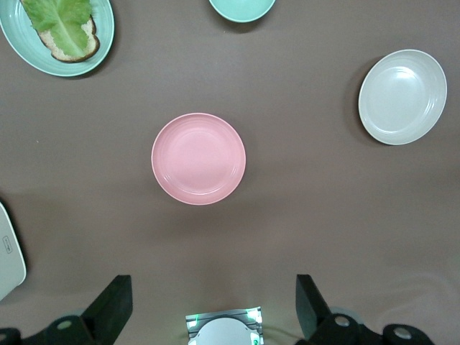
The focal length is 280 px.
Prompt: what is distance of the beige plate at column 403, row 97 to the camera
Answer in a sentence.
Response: The beige plate at column 403, row 97 sits about 60.3 centimeters away.

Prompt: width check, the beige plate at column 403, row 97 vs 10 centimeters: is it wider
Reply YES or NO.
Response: YES

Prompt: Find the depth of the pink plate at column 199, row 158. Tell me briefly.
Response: 61.0 centimeters from the camera.

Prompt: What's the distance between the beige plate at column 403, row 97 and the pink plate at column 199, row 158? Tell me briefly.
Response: Approximately 46.6 centimeters.

